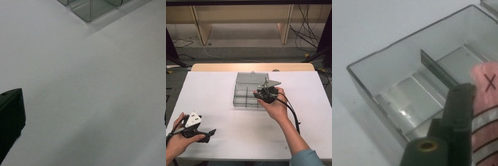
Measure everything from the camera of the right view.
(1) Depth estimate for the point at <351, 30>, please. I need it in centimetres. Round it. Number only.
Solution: 29
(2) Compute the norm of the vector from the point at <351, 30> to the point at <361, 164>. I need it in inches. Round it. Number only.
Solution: 6
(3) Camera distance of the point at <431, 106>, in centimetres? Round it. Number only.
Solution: 22
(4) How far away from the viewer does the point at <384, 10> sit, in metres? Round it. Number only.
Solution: 0.31
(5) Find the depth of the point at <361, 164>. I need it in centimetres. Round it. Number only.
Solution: 20
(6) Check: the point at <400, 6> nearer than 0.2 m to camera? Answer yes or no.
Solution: no
